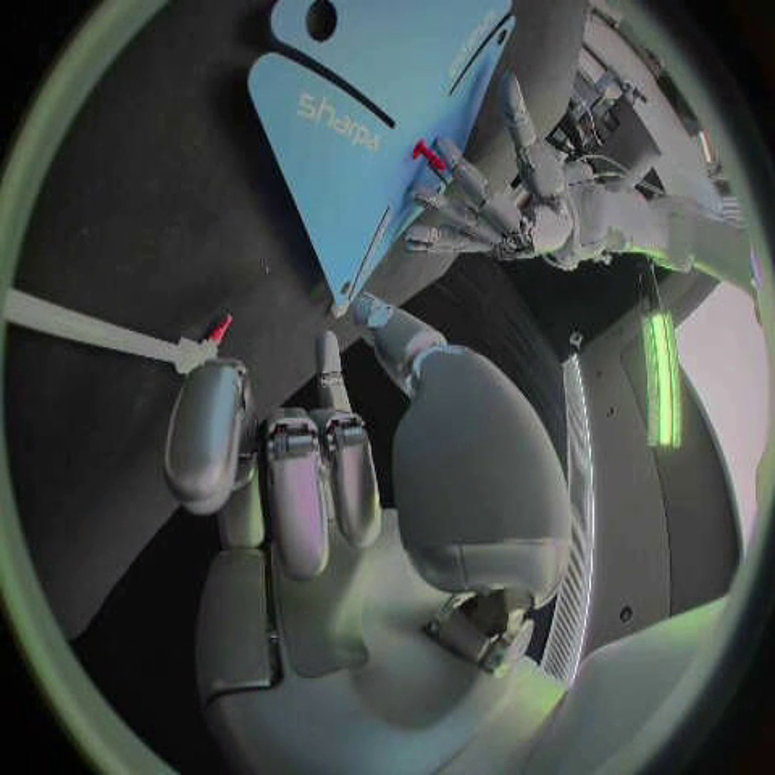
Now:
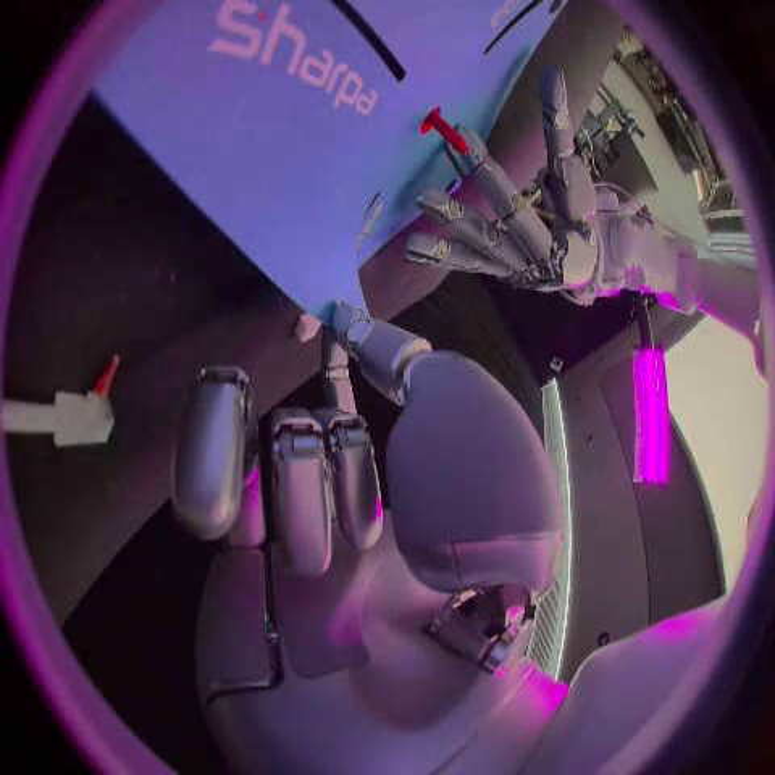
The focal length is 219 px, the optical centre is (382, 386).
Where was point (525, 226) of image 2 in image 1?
[495, 208]
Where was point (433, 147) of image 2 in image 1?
[422, 166]
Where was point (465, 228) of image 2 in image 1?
[453, 219]
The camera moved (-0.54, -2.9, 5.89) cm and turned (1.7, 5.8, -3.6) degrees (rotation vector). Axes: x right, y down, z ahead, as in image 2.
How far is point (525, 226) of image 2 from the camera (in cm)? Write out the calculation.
In image 1: (495, 208)
Lens distortion: too large to triangulate
Depth ≈ 13.3 cm
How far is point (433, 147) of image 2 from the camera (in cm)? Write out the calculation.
In image 1: (422, 166)
Lens distortion: too large to triangulate
Depth ≈ 11.2 cm
